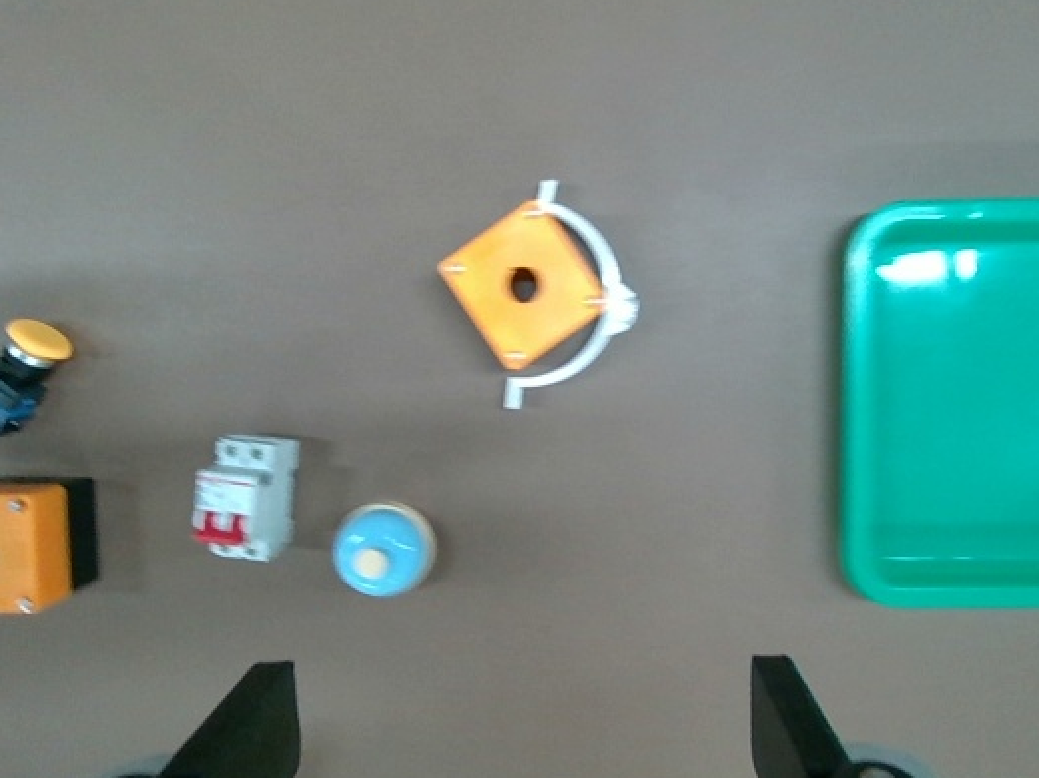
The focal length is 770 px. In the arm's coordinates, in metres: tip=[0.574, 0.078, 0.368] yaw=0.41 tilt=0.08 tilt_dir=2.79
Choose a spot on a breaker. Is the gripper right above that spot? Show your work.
Breaker: pixel (244, 493)
Going straight down, the gripper lands at: (584, 445)
Error right in the image ≈ -0.208 m
Error up in the image ≈ -0.021 m
Image right, in the arm's axes = (cos(yaw), sin(yaw)) = (cos(0.41), sin(0.41)) = (0.917, 0.399)
Image up, in the arm's axes = (-sin(yaw), cos(yaw)) = (-0.399, 0.917)
Move = error right × image right + error up × image up = -0.208 × (0.917, 0.399) + (-0.021) × (-0.399, 0.917) = (-0.182, -0.102) m
Goal = tip + move = (0.574, 0.078) + (-0.182, -0.102) = (0.392, -0.024) m
Length of the move = √((-0.182)² + (-0.102)²) = 0.209 m
Lined up (within 0.02 m)? 0.209 ≥ 0.02, so no
